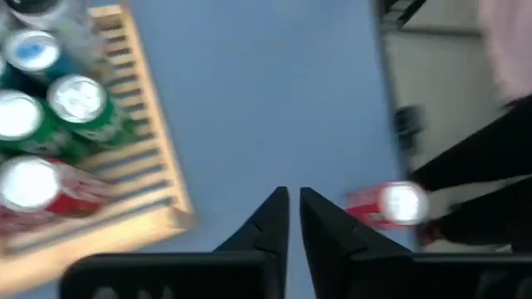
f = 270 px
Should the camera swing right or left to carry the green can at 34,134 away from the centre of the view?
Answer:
right
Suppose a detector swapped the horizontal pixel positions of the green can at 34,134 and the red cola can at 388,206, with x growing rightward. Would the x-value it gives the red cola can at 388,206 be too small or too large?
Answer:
too small
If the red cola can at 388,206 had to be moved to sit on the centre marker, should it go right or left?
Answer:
left
